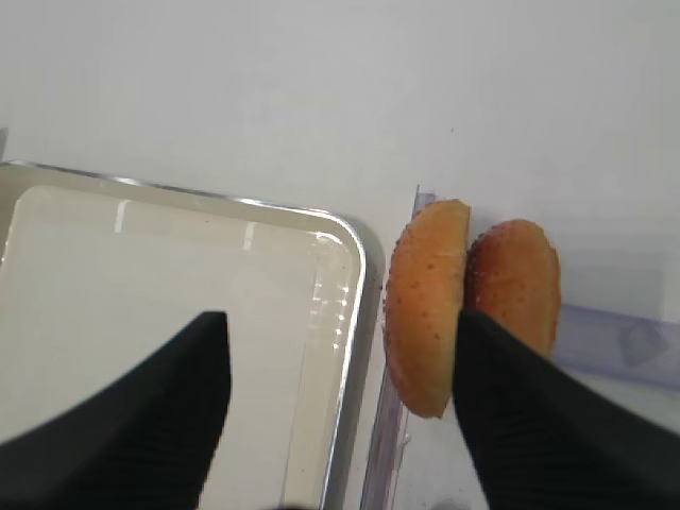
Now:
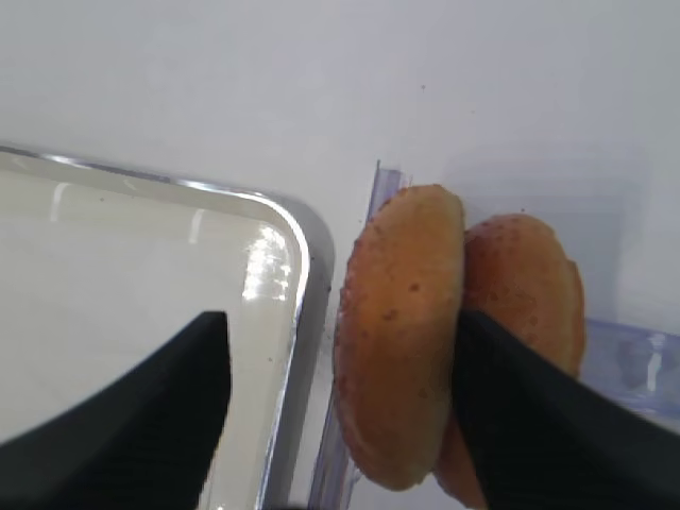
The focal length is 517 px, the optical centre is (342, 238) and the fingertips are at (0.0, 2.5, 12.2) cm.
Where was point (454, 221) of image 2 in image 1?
[461, 221]
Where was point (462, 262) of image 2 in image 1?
[465, 249]
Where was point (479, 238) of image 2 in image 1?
[488, 236]
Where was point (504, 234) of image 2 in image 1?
[504, 232]
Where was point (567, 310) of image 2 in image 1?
[547, 279]
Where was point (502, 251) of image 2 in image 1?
[502, 243]
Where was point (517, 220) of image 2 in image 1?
[515, 222]
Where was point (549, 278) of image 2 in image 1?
[535, 259]
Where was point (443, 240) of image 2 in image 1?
[451, 234]
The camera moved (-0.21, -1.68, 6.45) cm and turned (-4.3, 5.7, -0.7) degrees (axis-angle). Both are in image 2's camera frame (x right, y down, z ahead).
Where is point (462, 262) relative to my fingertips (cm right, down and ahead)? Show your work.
Match in image 1: (465, 249)
Lens distortion: small
Without the rotation = (465, 249) rotated by (4.3, -5.7, 0.7) degrees = (412, 211)
Disparity in y = 211 - 262 = -51 px
Pixels from centre = 211 - 238 = -27 px
Depth = (focal length * move down - pixels from centre * move ahead) / disparity = (517 * (-1.68) - (-27) * 6.45) / (-51) = (-868.56 - (-174.15)) / (-51) = -694.41 / (-51) = 13.6 cm
Right of the camera = (x - centre x) * depth / focal length = (462 - 342) * 13.6 / 517 = 3.2 cm
Down from the camera = (y - centre y) * depth / focal length = (262 - 238) * 13.6 / 517 = 0.6 cm
From the fingertips = (right, down, depth) - fingertips = (3.2, 0.6, 13.6) - (0.0, 2.5, 12.2) = (3.2, -1.9, 1.4) cm
Is that point where the fingertips would close? no
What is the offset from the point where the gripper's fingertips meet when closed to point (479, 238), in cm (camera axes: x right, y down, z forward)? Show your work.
Match in image 1: (488, 236)
Lens distortion: small
Without the rotation = (488, 236) rotated by (4.3, -5.7, 0.7) degrees = (434, 199)
Disparity in x = 434 - 479 = -45 px
Pixels from centre = 434 - 342 = 92 px
Depth = (focal length * move right - pixels from centre * move ahead) / disparity = (517 * (-0.21) - 92 * 6.45) / (-45) = (-108.57 - 593.4) / (-45) = -701.97 / (-45) = 15.6 cm
Right of the camera = (x - centre x) * depth / focal length = (479 - 342) * 15.6 / 517 = 4.1 cm
Down from the camera = (y - centre y) * depth / focal length = (238 - 238) * 15.6 / 517 = 0.0 cm
From the fingertips = (right, down, depth) - fingertips = (4.1, 0.0, 15.6) - (0.0, 2.5, 12.2) = (4.1, -2.5, 3.4) cm
Is that point where the fingertips would close? no
